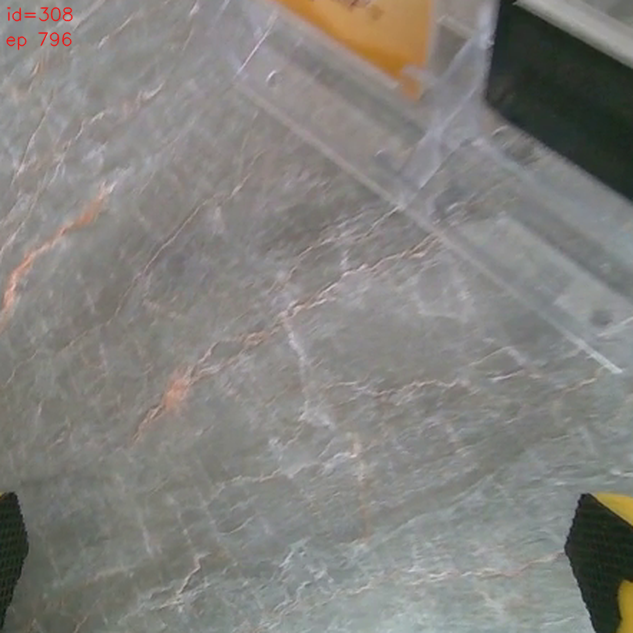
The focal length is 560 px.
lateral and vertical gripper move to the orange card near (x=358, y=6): Right by 0.8 in, up by 3.2 in
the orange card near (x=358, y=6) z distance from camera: 7.0 in
